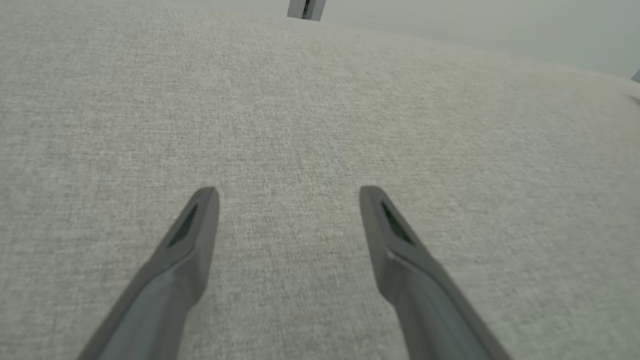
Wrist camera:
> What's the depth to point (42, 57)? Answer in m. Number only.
0.158
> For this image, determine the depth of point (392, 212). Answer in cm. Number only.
9.3
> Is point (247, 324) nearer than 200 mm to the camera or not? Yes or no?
Yes.
